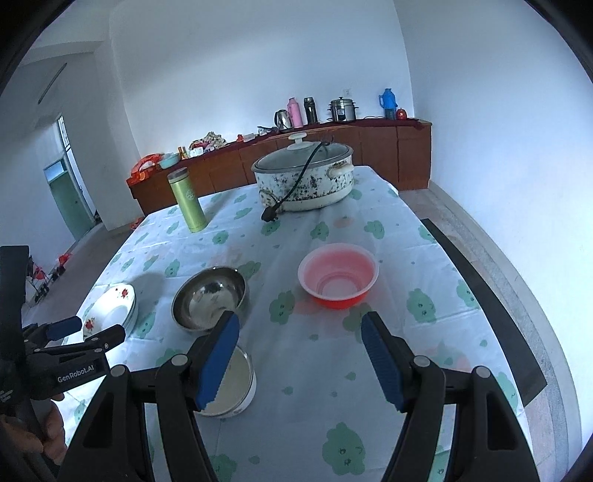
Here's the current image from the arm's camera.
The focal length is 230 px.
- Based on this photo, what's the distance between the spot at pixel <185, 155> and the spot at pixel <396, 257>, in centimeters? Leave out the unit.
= 275.1
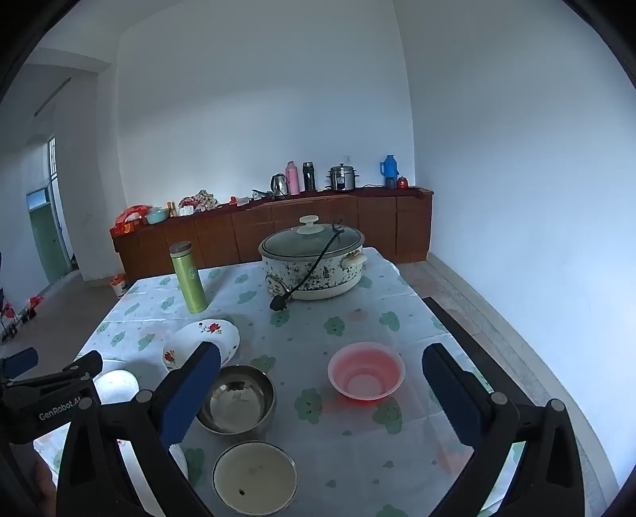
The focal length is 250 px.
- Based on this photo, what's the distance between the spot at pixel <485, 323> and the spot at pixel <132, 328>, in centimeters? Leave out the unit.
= 211.3
